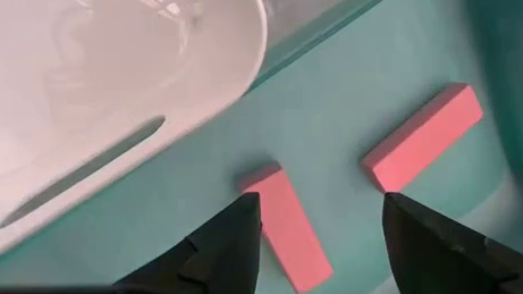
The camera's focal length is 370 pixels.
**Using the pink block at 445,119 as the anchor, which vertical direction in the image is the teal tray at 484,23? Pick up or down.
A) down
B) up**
B

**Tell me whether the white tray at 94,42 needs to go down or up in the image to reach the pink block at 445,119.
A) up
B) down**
B

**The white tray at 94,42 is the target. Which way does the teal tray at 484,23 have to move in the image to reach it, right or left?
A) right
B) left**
B

